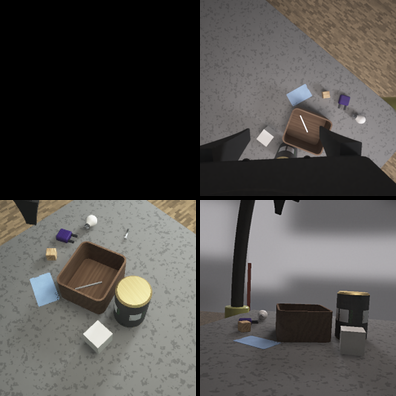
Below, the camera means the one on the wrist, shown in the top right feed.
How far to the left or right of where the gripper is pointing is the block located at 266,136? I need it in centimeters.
Centering the tool tip on the block located at 266,136 calls for a sideways translation of 8.4 cm to the left.
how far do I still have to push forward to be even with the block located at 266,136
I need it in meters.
Looking down the gripper's axis, the fingertips are behind the block located at 266,136 by 0.228 m.
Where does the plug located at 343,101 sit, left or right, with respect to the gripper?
The plug located at 343,101 lies to the gripper's right.
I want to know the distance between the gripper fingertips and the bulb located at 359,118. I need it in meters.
Distance from the claw tips to the bulb located at 359,118 is estimated at 0.337 m.
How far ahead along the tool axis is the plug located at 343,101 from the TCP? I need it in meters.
Looking down the gripper's axis, the fingertips are behind the plug located at 343,101 by 0.247 m.
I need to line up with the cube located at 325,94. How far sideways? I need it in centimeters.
The sideways correction needed to align the end effector with the cube located at 325,94 is 12.7 cm to the right.
